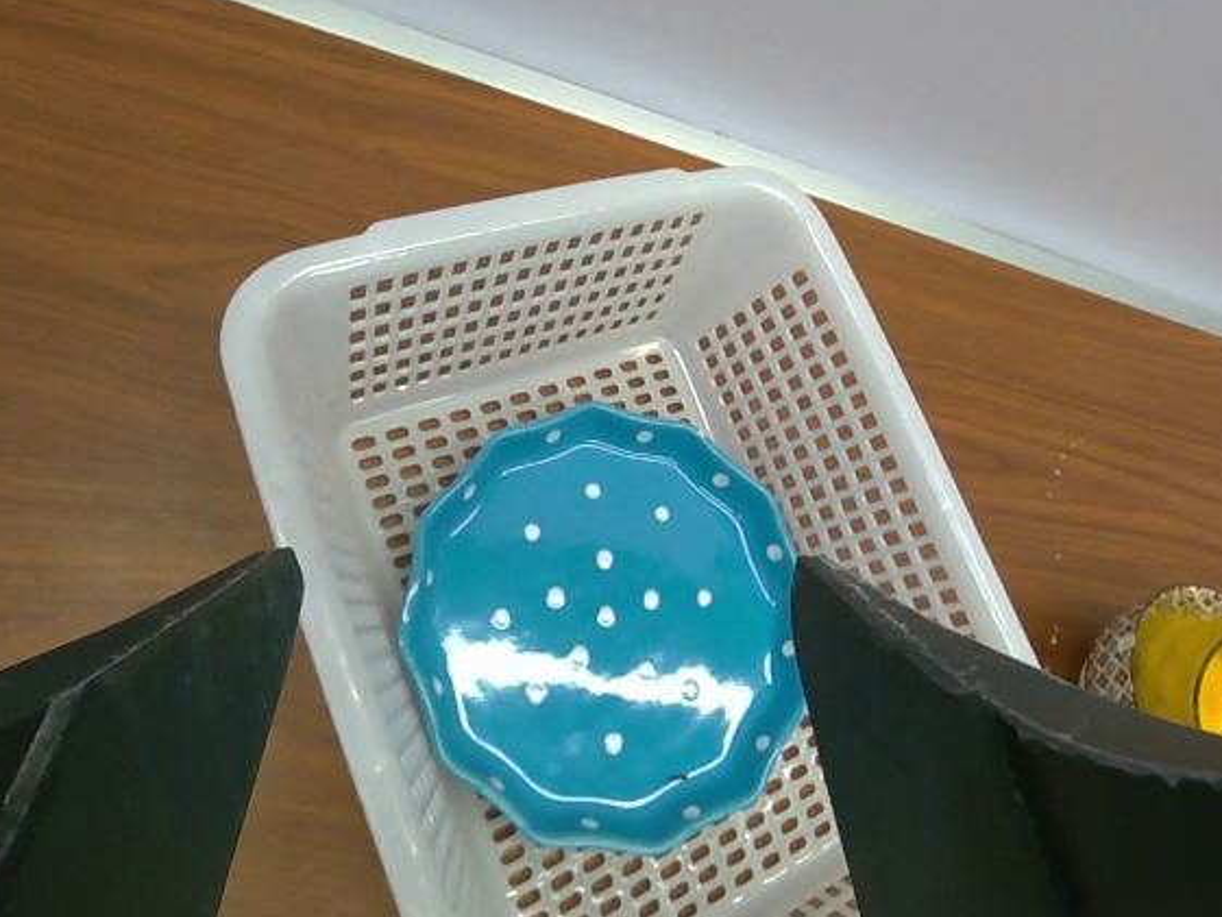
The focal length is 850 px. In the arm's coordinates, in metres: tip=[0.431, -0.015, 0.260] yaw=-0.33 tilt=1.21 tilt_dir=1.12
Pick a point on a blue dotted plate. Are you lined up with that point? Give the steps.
Blue dotted plate: at (597, 634)
Spot straight below the gripper: (399, 671)
Gap right in the picture ~ 0.089 m
Gap up in the picture ~ 0.020 m
Picture right, in the arm's axes = (cos(yaw), sin(yaw)) = (cos(-0.33), sin(-0.33)) = (0.946, -0.324)
Picture up, in the arm's axes = (-sin(yaw), cos(yaw)) = (0.324, 0.946)
Move = gap right * picture right + gap up * picture up = 0.089 * (0.946, -0.324) + 0.020 * (0.324, 0.946) = (0.091, -0.010) m
New position = tip + move = (0.431, -0.015) + (0.091, -0.010) = (0.522, -0.025) m
Distance to move = sqrt(0.091**2 + (-0.010)**2) = 0.092 m
Lined up (within 0.02 m)? 0.092 >= 0.02, so no
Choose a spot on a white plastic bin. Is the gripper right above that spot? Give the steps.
White plastic bin: at (698, 297)
Spot straight below the gripper: (399, 671)
Gap right in the picture ~ 0.134 m
Gap up in the picture ~ 0.184 m
Picture right, in the arm's axes = (cos(yaw), sin(yaw)) = (cos(-0.33), sin(-0.33)) = (0.946, -0.324)
Picture up, in the arm's axes = (-sin(yaw), cos(yaw)) = (0.324, 0.946)
Move = gap right * picture right + gap up * picture up = 0.134 * (0.946, -0.324) + 0.184 * (0.324, 0.946) = (0.186, 0.131) m
New position = tip + move = (0.431, -0.015) + (0.186, 0.131) = (0.617, 0.116) m
Distance to move = sqrt(0.186**2 + 0.131**2) = 0.228 m
Lined up (within 0.02 m)? 0.228 >= 0.02, so no
